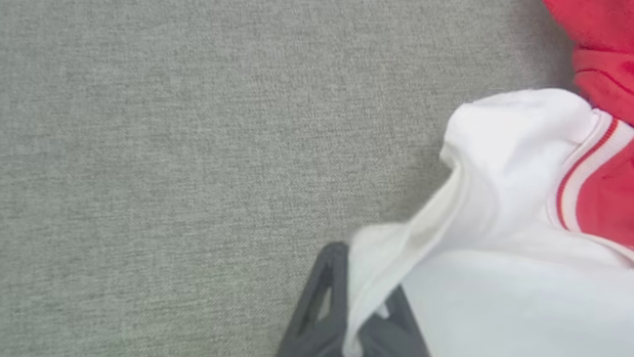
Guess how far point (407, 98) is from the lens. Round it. Approximately 21 cm.
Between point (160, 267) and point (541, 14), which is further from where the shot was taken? Point (541, 14).
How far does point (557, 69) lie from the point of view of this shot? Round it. Approximately 22 cm.
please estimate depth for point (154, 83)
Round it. Approximately 21 cm.
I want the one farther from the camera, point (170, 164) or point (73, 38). Point (73, 38).
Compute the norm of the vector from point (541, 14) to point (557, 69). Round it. Approximately 4 cm.
